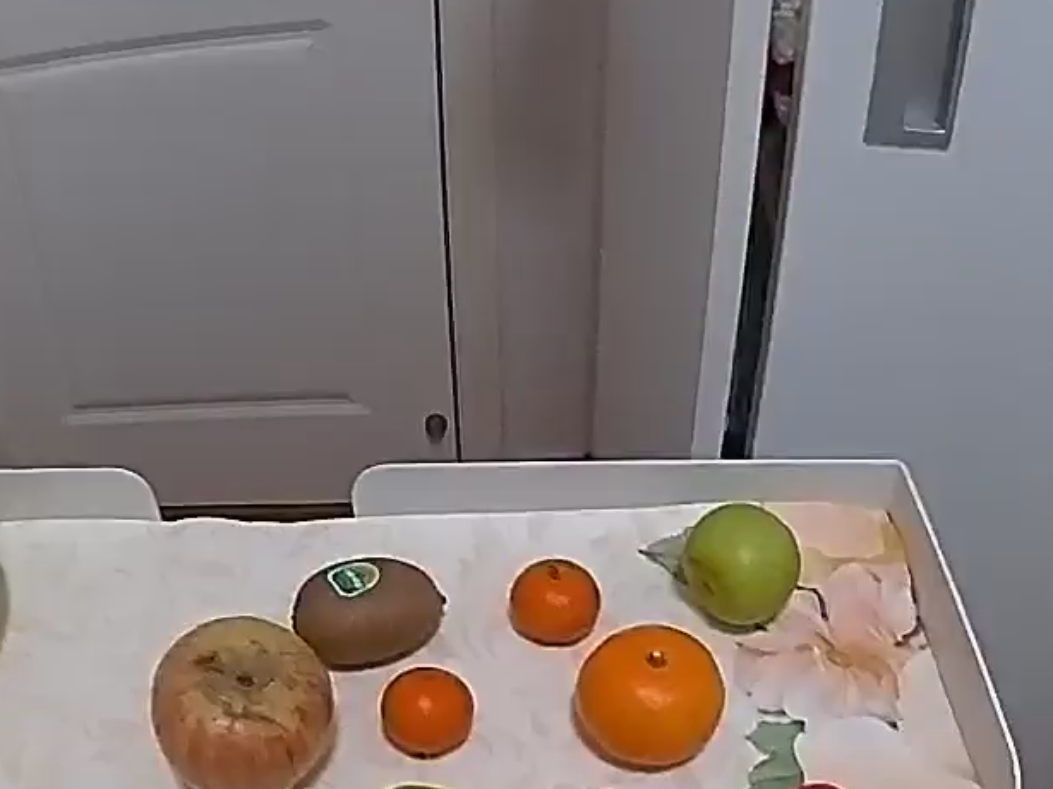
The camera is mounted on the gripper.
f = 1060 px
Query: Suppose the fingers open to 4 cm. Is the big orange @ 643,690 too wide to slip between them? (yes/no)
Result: Yes.
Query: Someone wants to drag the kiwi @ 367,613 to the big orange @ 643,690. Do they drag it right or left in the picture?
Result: Right.
